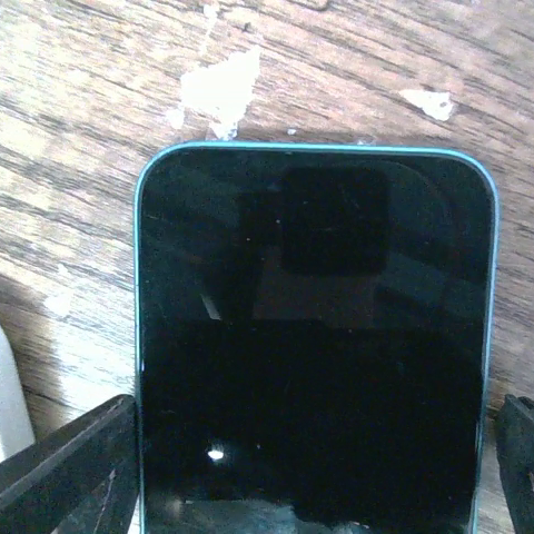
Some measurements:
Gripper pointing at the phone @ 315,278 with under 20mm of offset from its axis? no
